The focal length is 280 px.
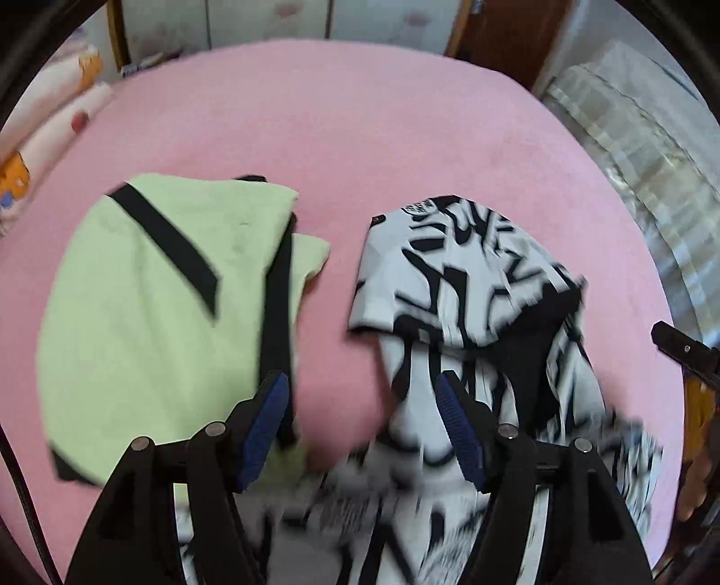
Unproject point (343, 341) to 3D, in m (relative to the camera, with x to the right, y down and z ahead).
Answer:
(-0.013, 0.031, 0.232)

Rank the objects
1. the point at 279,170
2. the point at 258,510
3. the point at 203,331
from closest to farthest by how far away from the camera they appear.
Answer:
the point at 258,510 → the point at 203,331 → the point at 279,170

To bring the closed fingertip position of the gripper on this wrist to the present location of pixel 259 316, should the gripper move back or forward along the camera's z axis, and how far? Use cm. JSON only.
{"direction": "forward", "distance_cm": 5.0}

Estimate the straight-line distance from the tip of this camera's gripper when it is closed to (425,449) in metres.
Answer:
0.091

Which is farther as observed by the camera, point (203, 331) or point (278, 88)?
point (278, 88)

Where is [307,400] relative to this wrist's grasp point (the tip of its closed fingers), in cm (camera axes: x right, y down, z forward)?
(-4.0, 4.1, 7.6)

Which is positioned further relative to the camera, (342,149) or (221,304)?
(342,149)

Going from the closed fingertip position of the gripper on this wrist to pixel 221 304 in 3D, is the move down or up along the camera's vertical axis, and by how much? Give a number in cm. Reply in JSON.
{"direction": "up", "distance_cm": 3.5}

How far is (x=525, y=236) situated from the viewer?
0.294 meters

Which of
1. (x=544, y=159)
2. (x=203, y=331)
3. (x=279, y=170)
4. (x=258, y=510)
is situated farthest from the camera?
(x=544, y=159)

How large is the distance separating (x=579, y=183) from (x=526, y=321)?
0.474 m

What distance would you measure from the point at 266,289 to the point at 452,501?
21.6 cm

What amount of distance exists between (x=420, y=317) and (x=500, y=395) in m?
0.095

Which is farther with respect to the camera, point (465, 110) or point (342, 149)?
point (465, 110)

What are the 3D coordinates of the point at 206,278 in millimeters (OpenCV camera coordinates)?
(-122, -21, 199)

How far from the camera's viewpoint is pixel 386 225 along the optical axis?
0.267 metres

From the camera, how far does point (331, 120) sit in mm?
373

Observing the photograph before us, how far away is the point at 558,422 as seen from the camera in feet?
0.629

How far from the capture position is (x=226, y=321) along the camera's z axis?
185mm

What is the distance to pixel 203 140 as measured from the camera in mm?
338

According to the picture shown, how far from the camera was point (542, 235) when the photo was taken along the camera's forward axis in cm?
31.8

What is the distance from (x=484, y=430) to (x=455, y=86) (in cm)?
80.3

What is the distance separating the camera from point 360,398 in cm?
21.3

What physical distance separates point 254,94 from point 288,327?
1.710ft

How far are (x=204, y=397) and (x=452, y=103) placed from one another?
672 millimetres

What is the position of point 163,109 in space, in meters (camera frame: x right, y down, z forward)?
(-0.448, -0.451, 0.393)

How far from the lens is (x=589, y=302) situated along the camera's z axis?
11.08 inches
